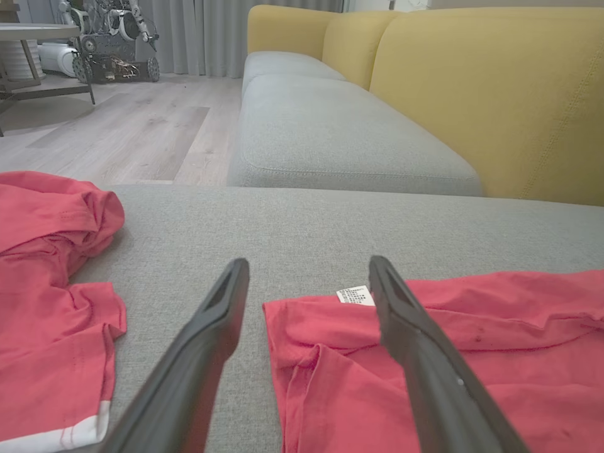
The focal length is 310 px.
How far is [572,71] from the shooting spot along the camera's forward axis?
55.0cm

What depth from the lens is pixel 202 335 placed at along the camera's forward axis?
72mm

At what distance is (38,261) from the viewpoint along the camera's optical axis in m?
0.232

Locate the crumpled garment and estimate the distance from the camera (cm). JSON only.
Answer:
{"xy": [11, 326], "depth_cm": 21.0}

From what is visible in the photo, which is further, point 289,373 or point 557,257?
point 557,257

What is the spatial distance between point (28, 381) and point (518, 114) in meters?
0.861

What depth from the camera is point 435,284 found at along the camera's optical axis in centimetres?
25.1

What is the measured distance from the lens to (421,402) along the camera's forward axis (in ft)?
0.210

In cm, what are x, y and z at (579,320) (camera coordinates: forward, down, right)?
(23.2, 7.5, 22.3)

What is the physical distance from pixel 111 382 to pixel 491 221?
441 mm

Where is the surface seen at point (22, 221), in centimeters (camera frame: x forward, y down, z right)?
(24.0, -0.4, -22.1)

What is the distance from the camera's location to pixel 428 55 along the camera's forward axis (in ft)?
3.345

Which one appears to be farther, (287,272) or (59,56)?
(59,56)

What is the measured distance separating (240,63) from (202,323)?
385.5 centimetres

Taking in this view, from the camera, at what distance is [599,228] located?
0.417 m

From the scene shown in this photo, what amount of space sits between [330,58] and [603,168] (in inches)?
80.80

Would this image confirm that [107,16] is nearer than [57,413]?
No

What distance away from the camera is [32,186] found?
0.923 ft
